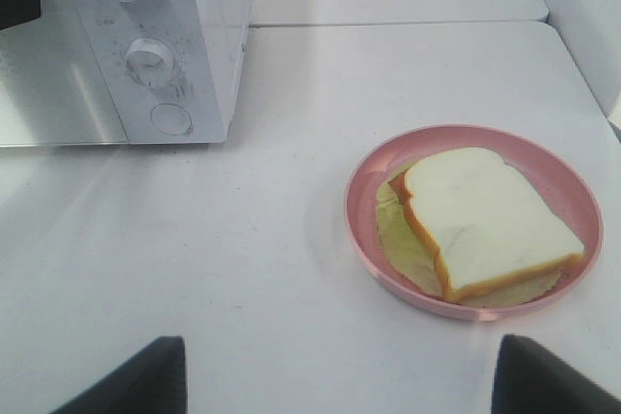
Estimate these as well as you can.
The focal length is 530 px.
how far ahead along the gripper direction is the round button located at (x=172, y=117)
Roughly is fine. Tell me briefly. Approximately 16 in.
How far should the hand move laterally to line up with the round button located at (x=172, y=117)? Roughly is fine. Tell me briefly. Estimate: 6 in left.
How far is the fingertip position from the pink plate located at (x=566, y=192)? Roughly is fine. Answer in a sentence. It measures 16 in.
